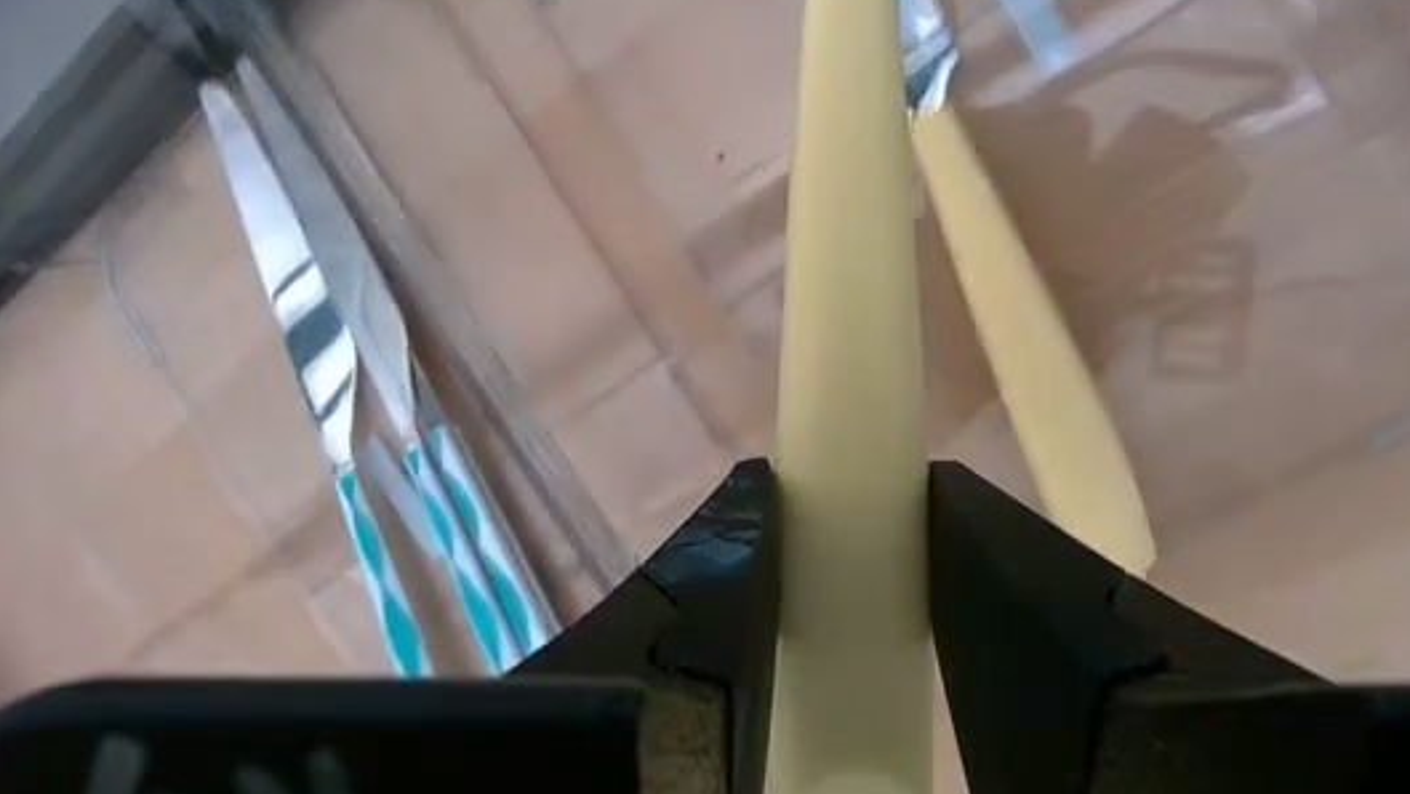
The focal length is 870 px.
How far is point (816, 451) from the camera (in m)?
0.097
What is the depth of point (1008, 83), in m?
0.182
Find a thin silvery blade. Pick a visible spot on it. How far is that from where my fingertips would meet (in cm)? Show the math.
Where the fingertips would meet: at (849, 517), depth ~ 11.0 cm
Thin silvery blade: at (315, 334), depth ~ 24.0 cm
Ahead = object depth - fingertip depth = 24.0 - 11.0 = 13.0 cm
Right of the fingertips ~ -13.7 cm
Down from the fingertips ~ -2.8 cm
Straight-line distance = sqrt(ahead**2 + right**2 + down**2) = sqrt(13.0**2 + (-13.7)**2 + (-2.8)**2) = 19.1 cm
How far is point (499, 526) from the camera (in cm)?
23.7
